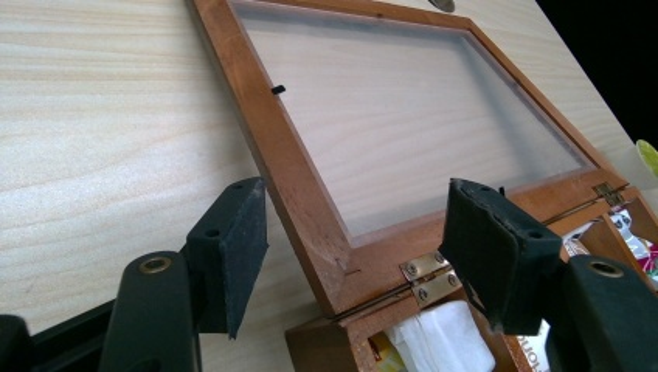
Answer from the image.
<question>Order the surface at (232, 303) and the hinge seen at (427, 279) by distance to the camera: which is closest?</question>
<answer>surface at (232, 303)</answer>
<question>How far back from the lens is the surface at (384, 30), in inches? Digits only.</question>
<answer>10.7</answer>
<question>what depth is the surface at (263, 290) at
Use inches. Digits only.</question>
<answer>5.6</answer>
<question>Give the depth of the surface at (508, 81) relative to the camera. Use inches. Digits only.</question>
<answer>11.0</answer>
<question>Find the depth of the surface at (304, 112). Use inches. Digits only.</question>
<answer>7.7</answer>
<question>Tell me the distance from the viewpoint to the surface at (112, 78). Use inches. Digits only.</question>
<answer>6.0</answer>
